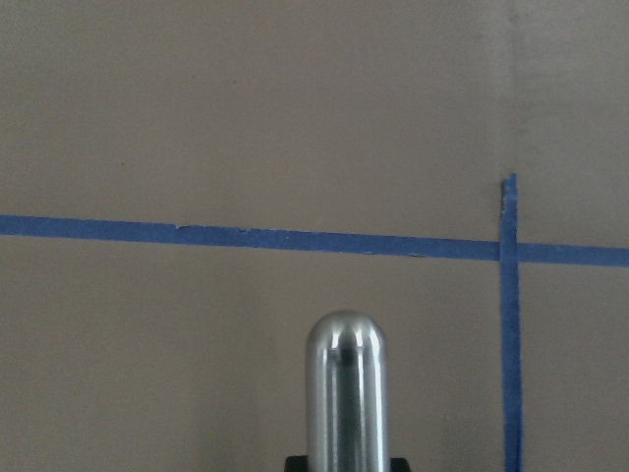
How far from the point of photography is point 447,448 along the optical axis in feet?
0.72

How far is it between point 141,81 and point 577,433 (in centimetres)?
28.3

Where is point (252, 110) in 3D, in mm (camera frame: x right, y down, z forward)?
(-33, -66, 237)

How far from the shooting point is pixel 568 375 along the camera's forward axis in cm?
22.8

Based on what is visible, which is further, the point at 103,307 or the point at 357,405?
the point at 103,307

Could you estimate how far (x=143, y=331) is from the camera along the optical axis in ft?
0.73

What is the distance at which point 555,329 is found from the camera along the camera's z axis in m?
0.23

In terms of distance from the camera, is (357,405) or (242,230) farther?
(242,230)

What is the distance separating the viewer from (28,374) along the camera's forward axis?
0.714 ft

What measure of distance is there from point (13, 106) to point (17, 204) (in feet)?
0.17

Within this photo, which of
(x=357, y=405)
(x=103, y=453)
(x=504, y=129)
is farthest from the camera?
(x=504, y=129)

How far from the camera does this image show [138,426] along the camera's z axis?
0.711 ft

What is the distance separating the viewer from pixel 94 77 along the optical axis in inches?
9.28

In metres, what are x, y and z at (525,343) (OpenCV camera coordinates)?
(0.105, 0.052, 0.228)

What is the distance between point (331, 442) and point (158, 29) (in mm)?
217

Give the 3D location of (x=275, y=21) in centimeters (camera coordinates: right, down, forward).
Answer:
(-2.1, -11.6, 24.3)

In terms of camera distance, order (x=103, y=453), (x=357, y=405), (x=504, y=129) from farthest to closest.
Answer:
(x=504, y=129), (x=103, y=453), (x=357, y=405)

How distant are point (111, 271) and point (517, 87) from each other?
0.23m

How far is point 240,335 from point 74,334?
0.08 m

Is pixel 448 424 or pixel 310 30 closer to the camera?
pixel 448 424

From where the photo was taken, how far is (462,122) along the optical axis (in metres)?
0.24

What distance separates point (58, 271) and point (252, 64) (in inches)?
5.63

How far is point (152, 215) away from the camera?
22.9 centimetres
